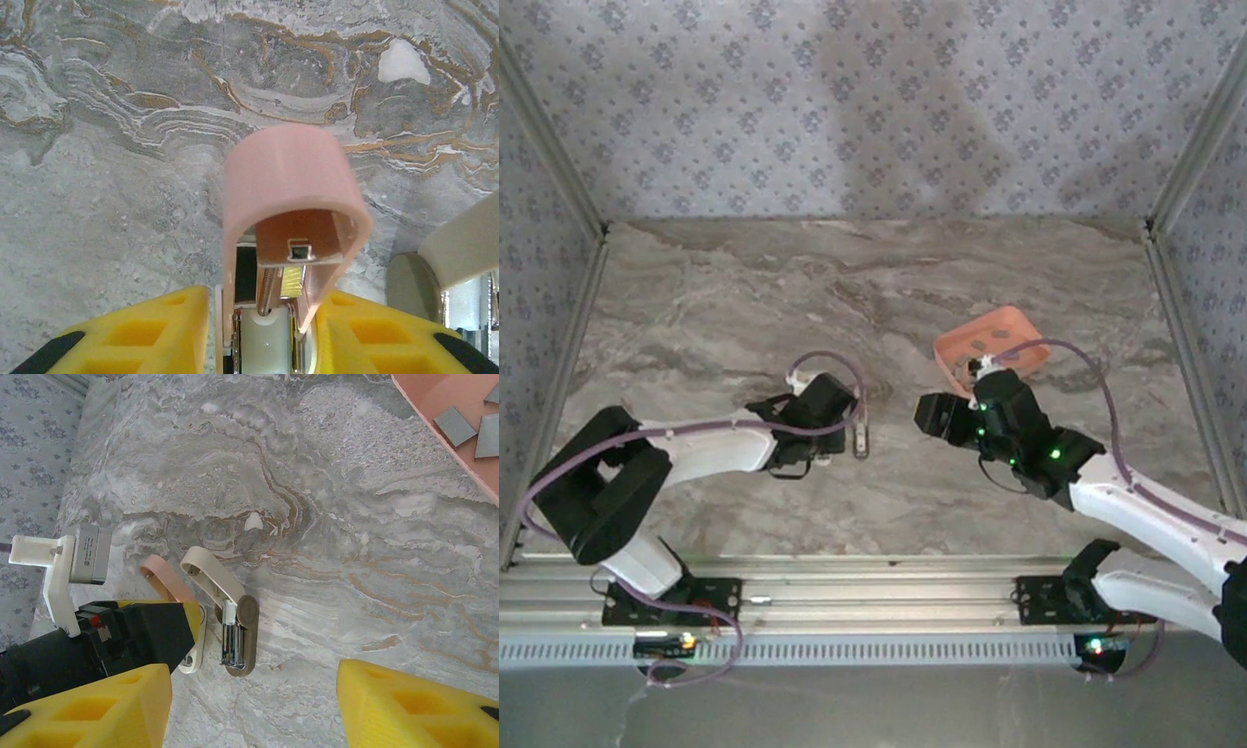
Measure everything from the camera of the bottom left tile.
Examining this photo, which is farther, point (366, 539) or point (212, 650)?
point (212, 650)

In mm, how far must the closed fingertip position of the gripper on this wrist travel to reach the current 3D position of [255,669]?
160

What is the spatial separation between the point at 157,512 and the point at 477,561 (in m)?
0.335

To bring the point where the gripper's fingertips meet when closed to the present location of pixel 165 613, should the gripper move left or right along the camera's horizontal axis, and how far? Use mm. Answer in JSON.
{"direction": "left", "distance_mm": 66}

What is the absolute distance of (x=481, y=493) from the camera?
6.86 inches

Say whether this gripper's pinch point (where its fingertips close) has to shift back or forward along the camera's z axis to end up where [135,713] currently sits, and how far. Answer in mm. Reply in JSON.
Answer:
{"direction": "back", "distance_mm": 24}

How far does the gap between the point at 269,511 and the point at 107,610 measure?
0.153m

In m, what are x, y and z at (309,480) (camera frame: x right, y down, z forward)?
(0.049, -0.067, 0.252)

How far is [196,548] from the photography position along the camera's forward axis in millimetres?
219

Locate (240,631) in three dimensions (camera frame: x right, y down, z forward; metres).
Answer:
(-0.008, 0.056, 0.242)

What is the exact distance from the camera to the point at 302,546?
242mm

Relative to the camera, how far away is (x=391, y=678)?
76mm

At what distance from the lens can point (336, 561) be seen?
0.221 m

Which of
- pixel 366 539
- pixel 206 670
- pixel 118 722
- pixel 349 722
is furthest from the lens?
pixel 206 670

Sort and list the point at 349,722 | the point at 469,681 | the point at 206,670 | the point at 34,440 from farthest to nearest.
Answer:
the point at 34,440, the point at 206,670, the point at 469,681, the point at 349,722

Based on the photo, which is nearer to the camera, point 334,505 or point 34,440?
point 334,505

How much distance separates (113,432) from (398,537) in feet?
1.709

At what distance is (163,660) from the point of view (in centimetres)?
22.4

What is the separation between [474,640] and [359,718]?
0.413 ft

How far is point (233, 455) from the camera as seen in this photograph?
318 millimetres

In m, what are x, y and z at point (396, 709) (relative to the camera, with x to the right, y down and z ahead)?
(0.030, 0.031, 0.063)

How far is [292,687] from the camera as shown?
0.222 m

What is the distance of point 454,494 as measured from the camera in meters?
0.183

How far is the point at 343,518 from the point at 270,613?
0.094 meters

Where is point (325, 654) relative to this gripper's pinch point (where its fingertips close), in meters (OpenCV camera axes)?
(0.051, 0.029, 0.118)

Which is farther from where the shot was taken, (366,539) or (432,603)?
(366,539)

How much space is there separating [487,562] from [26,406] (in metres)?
0.842
